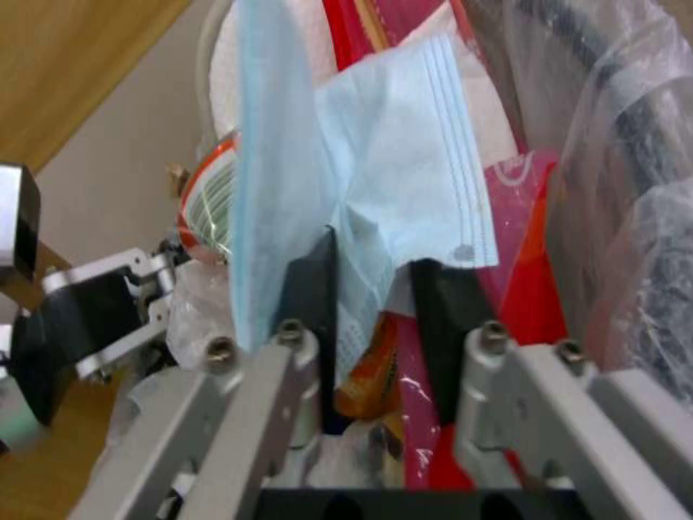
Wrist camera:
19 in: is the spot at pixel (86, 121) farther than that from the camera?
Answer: No
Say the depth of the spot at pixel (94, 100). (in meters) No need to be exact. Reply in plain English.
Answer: The spot at pixel (94, 100) sits 0.22 m from the camera.
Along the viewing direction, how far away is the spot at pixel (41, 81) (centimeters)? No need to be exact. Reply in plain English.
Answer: The estimated depth of the spot at pixel (41, 81) from the camera is 21 cm.
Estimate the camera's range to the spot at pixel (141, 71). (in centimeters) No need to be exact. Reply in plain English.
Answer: The spot at pixel (141, 71) has a depth from the camera of 23 cm.
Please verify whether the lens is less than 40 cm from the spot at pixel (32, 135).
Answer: Yes
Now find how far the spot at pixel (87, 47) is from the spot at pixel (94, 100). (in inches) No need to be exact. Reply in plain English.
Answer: The actual distance between the spot at pixel (94, 100) and the spot at pixel (87, 47) is close to 1 in.
